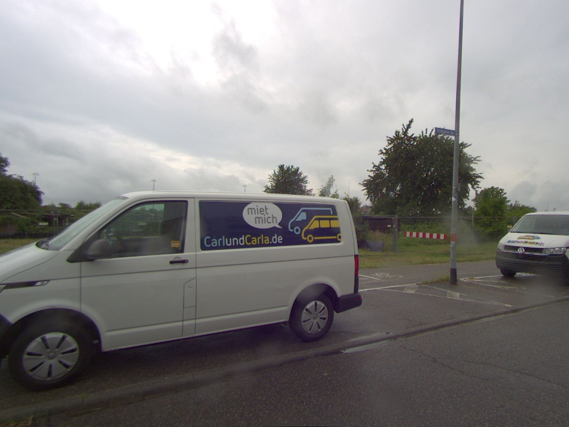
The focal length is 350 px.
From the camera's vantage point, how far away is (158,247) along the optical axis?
449cm

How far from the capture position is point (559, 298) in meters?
7.16

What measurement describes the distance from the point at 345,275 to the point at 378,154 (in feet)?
117

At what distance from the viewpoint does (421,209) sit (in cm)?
3551

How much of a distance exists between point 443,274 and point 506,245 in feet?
7.30

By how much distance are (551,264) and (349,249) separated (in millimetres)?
7061

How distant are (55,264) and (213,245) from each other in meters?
1.53

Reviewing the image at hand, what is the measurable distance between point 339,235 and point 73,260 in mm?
3270

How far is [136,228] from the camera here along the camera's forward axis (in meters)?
3.90

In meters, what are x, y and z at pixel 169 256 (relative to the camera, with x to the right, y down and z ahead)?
(-1.28, 0.46, 3.96)

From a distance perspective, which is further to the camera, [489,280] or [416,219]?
[416,219]

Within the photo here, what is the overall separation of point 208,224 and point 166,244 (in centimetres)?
52

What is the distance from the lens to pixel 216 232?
420 cm

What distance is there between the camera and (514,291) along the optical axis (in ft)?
25.0

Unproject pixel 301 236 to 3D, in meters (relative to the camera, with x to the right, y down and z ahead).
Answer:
(0.24, 0.30, 4.76)

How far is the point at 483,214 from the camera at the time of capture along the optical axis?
28655mm

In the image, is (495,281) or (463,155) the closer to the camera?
(495,281)

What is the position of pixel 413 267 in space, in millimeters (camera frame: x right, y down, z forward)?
(4087, 1655, 10880)

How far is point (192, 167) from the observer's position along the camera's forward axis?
13.6 feet

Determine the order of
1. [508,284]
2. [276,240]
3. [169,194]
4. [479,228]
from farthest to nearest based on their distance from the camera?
[479,228] > [508,284] > [276,240] > [169,194]

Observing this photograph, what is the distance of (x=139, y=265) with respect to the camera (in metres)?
3.78

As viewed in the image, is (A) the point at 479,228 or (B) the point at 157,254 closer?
(B) the point at 157,254

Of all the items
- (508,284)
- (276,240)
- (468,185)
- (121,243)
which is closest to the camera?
(121,243)
